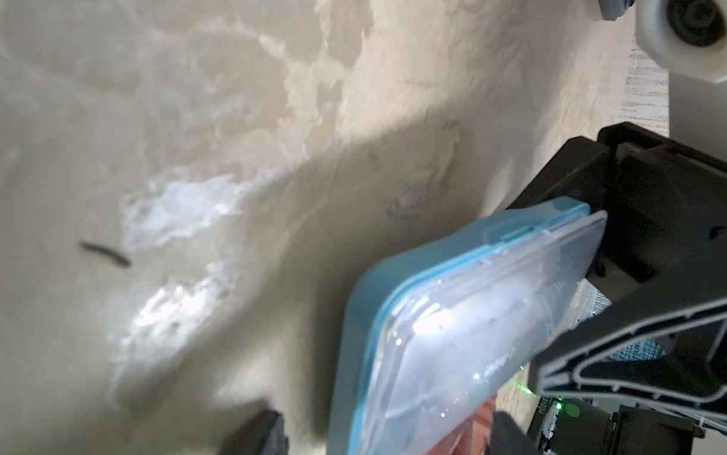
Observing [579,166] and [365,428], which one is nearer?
[365,428]

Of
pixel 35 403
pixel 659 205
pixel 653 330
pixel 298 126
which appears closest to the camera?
pixel 35 403

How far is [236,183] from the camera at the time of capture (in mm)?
73

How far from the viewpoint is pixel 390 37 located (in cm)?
9.7

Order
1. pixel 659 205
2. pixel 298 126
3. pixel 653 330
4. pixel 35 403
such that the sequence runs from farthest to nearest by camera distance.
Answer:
pixel 659 205, pixel 653 330, pixel 298 126, pixel 35 403

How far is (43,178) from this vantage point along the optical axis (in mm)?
52

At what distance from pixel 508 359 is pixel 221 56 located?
0.381 ft

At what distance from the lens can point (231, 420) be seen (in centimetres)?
8.5

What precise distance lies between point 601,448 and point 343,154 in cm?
46.2

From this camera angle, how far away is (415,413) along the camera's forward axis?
10.2 centimetres

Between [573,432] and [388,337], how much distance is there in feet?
1.470

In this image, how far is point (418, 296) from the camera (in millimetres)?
81

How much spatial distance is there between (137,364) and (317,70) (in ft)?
0.193

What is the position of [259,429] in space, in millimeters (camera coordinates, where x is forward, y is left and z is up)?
(85, 21, -38)

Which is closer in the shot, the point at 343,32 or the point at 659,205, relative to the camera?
the point at 343,32

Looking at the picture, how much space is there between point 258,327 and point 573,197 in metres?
0.126

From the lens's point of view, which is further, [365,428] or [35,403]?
[365,428]

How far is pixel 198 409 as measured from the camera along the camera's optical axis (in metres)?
0.078

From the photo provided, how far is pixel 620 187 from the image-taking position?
159mm

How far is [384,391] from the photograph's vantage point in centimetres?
8.7

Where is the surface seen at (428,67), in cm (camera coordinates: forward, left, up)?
(11.3, -1.9, 4.4)

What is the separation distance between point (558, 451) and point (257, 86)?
488mm

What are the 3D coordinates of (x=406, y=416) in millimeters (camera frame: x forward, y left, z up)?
(99, -11, -43)
